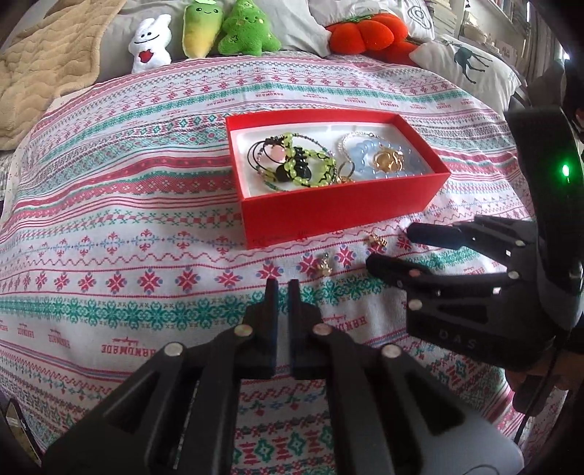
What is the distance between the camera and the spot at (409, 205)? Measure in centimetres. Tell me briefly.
Maybe 17.9 cm.

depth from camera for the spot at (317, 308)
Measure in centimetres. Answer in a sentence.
Its depth is about 9.6 cm.

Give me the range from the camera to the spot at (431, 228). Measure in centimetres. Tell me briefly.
15.3 cm, roughly.

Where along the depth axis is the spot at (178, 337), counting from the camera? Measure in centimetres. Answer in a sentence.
The spot at (178, 337) sits about 12.0 cm away.

